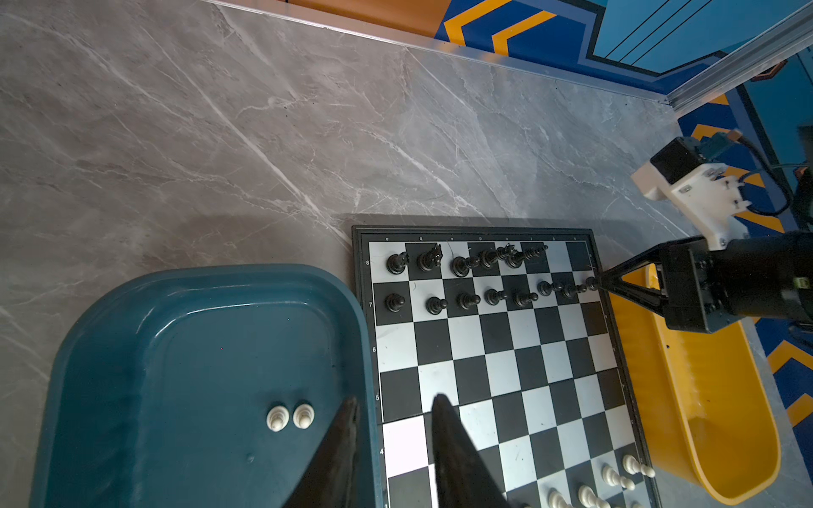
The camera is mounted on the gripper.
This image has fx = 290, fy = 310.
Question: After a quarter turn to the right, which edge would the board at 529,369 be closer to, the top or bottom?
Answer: Bottom.

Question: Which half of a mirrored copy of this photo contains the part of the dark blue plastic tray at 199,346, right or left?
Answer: Right.

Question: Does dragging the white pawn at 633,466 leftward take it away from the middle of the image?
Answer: No.

